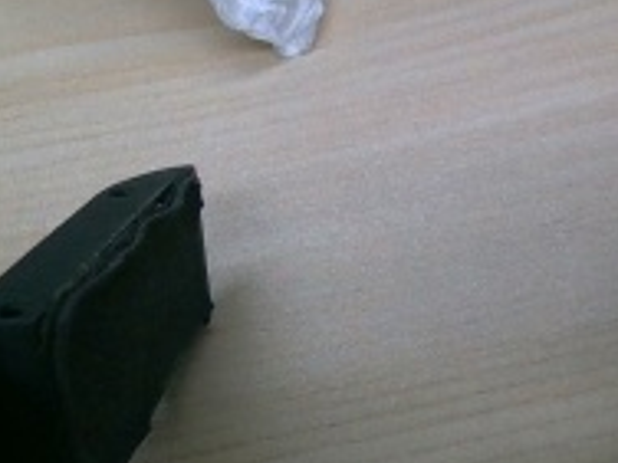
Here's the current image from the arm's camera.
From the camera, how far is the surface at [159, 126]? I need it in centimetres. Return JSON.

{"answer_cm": 12}

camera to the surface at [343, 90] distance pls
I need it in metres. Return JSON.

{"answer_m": 0.12}

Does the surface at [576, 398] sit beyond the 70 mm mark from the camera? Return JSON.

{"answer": true}

